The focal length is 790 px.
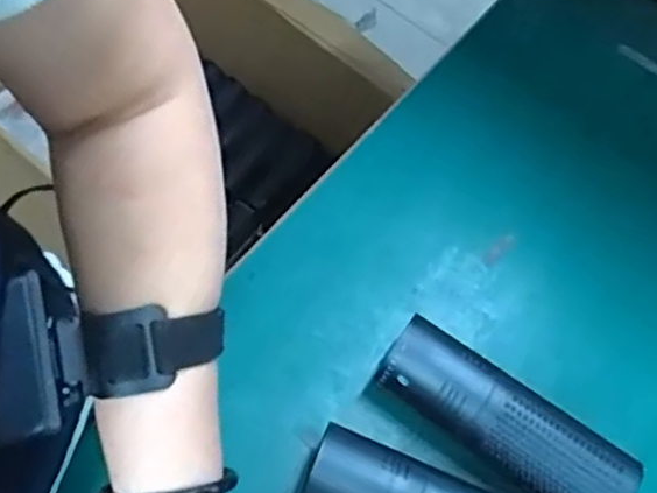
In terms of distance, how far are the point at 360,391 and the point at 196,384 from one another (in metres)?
0.23

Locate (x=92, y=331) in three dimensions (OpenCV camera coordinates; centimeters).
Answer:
(-10.5, 3.7, 34.5)

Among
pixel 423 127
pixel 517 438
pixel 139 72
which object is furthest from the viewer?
pixel 423 127

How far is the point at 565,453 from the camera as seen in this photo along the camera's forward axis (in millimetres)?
506

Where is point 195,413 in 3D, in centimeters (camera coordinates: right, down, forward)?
(-5.7, 7.0, 33.9)

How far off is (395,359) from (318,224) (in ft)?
0.42

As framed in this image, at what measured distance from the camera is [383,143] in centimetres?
63.4

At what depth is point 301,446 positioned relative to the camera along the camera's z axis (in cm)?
53.7

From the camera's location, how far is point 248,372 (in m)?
0.56

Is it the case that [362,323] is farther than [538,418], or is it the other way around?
[362,323]

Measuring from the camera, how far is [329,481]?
1.603 feet

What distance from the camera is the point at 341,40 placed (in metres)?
1.15

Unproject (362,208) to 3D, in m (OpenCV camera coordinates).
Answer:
(0.026, -0.031, 0.609)

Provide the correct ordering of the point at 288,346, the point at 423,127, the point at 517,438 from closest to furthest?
the point at 517,438 → the point at 288,346 → the point at 423,127

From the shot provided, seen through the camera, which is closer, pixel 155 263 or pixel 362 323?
pixel 155 263

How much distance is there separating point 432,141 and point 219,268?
0.34 metres

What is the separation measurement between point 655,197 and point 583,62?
0.434ft

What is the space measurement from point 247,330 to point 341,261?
0.09 meters

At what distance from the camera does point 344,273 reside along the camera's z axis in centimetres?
58.5

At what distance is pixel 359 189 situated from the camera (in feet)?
2.02

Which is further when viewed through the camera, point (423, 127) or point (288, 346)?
point (423, 127)

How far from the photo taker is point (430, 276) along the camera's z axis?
59.5 cm

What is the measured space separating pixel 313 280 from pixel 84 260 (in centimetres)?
26.8
